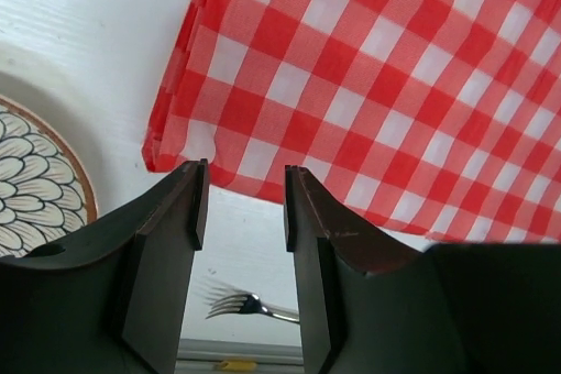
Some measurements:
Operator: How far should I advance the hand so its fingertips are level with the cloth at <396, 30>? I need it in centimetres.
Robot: 20.1
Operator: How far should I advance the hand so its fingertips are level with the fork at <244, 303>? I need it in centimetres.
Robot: 5.2
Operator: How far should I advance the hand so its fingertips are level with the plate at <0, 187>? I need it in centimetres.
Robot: 7.7
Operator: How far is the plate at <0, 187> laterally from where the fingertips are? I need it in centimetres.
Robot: left by 18.1
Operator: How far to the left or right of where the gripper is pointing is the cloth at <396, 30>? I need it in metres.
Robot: right by 0.114
